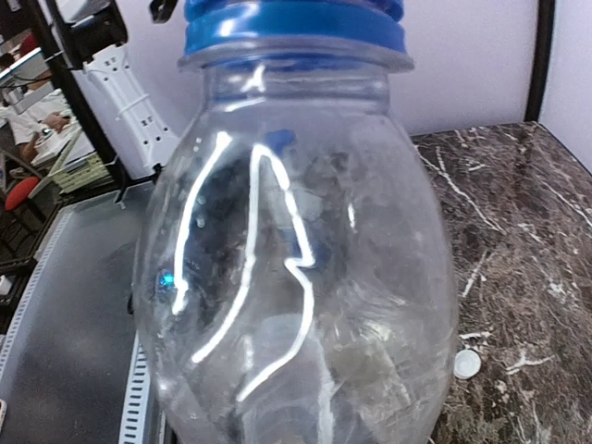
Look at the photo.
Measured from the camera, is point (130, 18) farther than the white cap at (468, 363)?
Yes.
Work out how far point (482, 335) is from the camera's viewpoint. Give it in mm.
306 mm.
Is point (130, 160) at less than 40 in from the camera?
Yes.
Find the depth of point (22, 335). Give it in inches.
17.5 in.
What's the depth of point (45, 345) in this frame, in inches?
16.5 in.
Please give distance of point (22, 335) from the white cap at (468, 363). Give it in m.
0.737 m.
